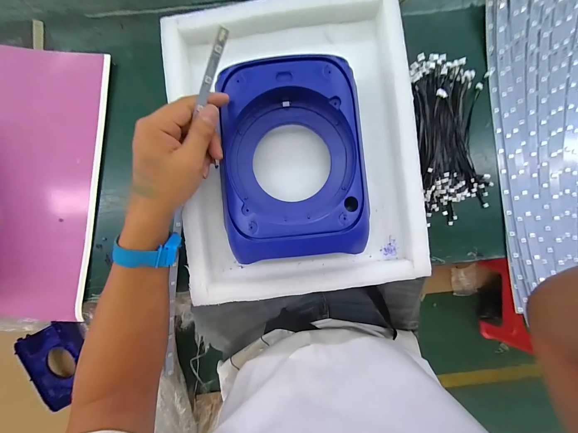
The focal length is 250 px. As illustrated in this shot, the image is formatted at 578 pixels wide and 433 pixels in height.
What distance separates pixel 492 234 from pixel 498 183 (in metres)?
0.070

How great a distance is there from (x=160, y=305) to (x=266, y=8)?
385 millimetres

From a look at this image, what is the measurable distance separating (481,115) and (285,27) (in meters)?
0.290

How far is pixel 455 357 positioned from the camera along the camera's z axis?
0.979 m

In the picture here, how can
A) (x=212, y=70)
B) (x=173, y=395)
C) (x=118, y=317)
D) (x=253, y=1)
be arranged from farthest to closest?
(x=173, y=395), (x=253, y=1), (x=118, y=317), (x=212, y=70)

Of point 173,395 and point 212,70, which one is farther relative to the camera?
point 173,395

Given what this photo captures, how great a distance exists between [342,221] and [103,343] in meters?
0.279

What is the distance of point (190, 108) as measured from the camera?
0.795 ft

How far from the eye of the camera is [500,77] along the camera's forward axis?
13.19 inches

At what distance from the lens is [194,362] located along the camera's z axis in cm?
102.8

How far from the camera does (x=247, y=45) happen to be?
0.319 metres

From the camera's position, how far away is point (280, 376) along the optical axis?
0.327 metres

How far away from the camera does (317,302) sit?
451mm

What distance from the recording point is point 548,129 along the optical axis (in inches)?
12.86

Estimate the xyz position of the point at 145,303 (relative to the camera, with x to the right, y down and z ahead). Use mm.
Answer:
(-157, 96, 270)

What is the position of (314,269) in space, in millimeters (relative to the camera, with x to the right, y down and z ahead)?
(32, 67, 309)

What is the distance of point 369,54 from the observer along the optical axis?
0.318 meters

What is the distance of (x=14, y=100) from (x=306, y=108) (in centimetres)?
42.1

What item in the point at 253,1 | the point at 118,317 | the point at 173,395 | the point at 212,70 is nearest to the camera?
the point at 212,70

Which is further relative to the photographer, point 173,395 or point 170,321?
point 173,395

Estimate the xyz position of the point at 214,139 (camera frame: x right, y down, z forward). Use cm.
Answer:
(-8.1, -8.3, 26.6)

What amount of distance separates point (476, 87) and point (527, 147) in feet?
0.346

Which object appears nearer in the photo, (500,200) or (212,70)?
(212,70)
